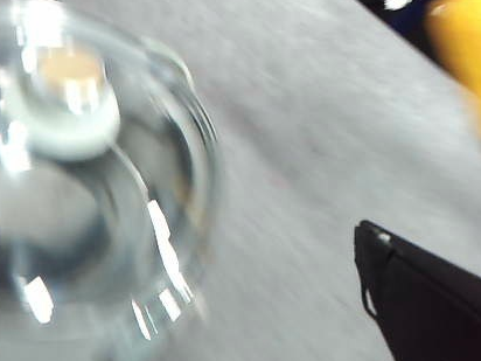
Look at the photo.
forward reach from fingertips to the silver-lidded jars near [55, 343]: silver-lidded jars not found
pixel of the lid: [16, 167]
